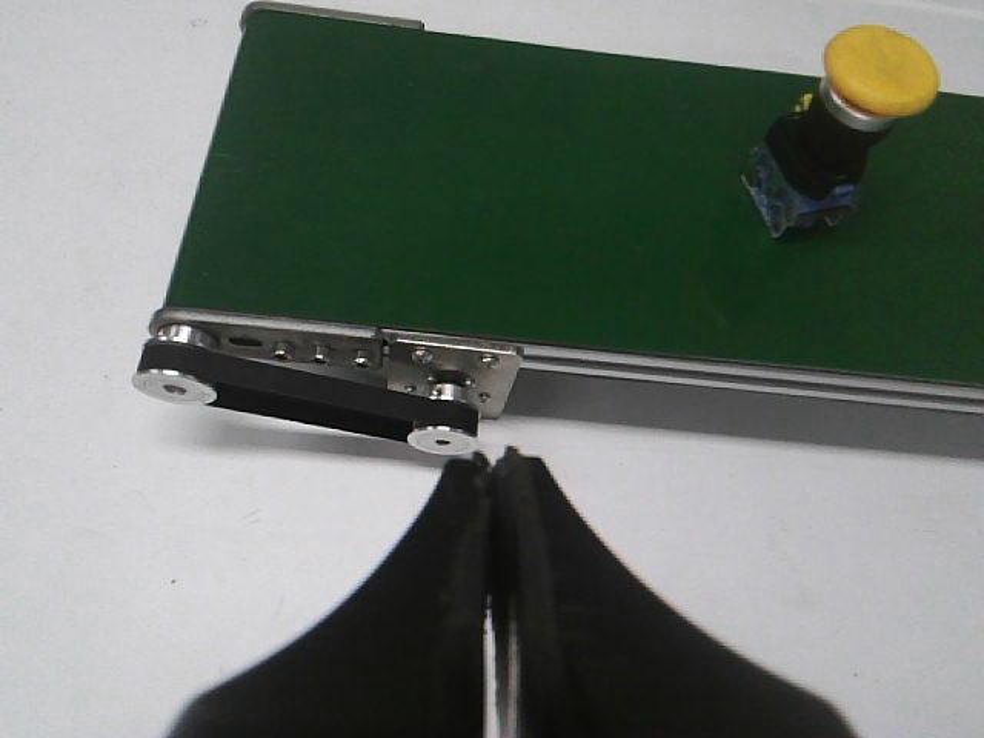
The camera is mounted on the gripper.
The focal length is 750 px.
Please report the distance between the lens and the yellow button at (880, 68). Approximately 24.8 cm.
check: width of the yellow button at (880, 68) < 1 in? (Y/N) N.
